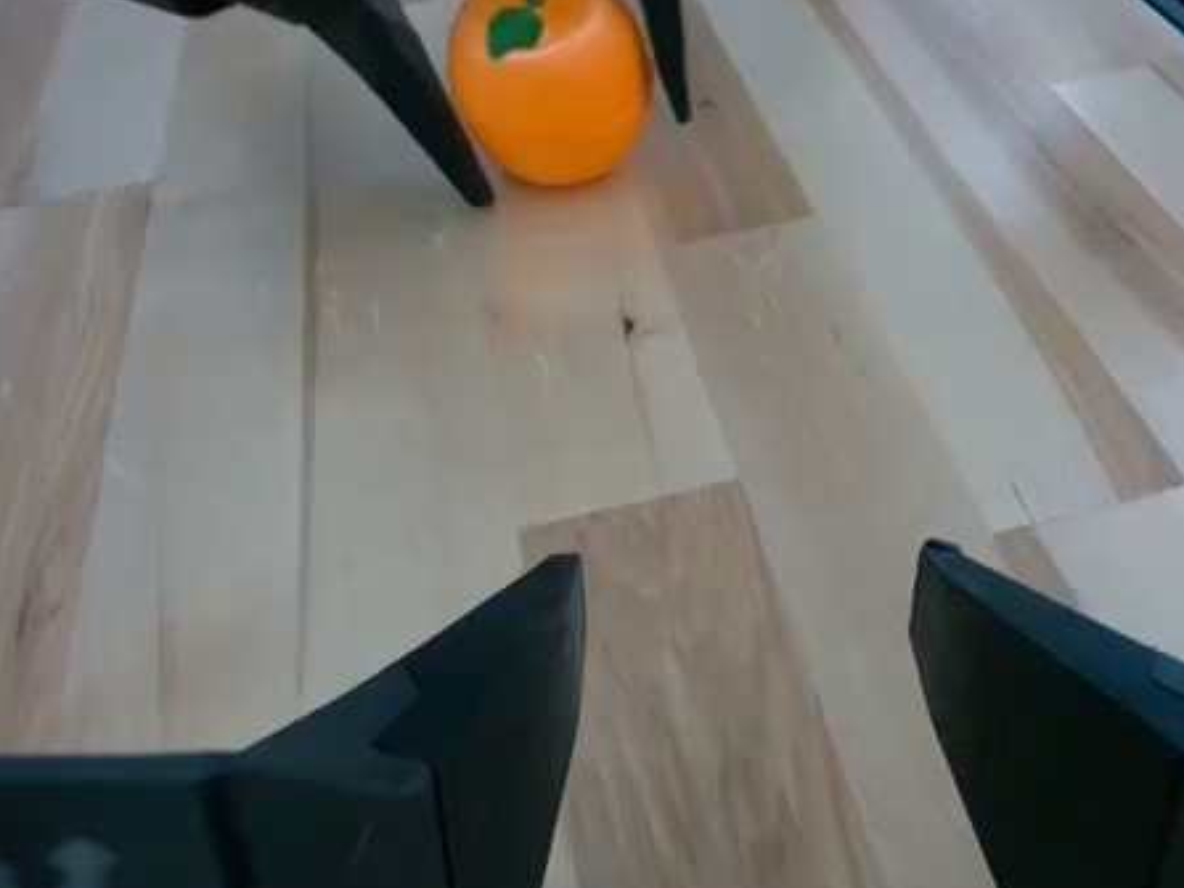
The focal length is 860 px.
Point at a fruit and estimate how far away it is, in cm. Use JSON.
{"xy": [549, 72], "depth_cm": 20.7}
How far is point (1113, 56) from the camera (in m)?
0.275
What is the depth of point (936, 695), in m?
0.097
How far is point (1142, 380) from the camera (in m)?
0.196
